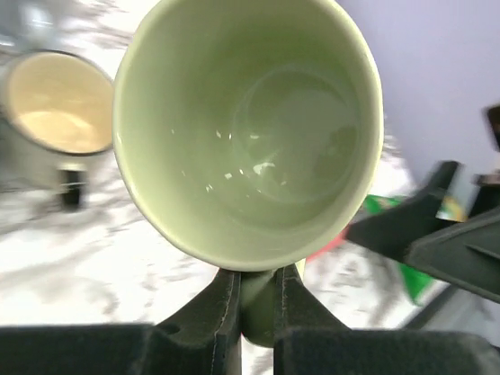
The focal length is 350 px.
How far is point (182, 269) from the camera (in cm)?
37.4
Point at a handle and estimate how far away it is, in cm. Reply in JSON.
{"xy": [72, 177], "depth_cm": 26.2}
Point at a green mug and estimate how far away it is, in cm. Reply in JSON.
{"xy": [247, 105], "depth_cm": 14.8}
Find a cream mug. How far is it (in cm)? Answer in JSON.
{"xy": [54, 96], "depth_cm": 29.7}
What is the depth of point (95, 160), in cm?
27.9
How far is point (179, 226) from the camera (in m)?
0.114
